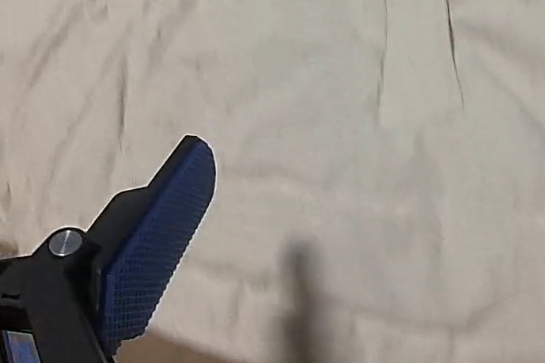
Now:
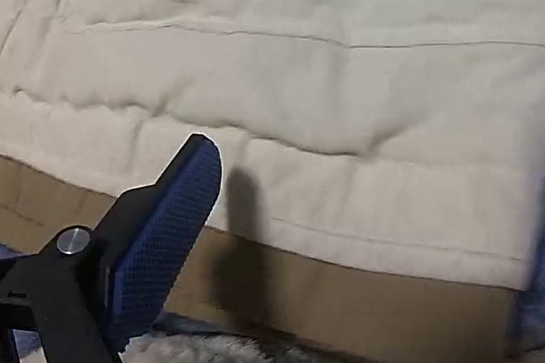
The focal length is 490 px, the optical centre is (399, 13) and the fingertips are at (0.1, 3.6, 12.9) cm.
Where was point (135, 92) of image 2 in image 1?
[232, 260]
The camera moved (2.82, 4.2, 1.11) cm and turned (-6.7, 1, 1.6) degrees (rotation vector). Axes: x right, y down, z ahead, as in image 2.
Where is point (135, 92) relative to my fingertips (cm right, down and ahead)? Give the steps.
Match in image 1: (232, 260)
Lens distortion: too large to triangulate
Estimated depth ~ 15.9 cm
Right of the camera ~ -9.7 cm
Down from the camera ~ 2.9 cm
From the fingertips = (right, down, depth) - fingertips = (-9.7, 2.9, 15.9) - (0.1, 3.6, 12.9) = (-9.8, -0.7, 3.0) cm
Between the fingers? no
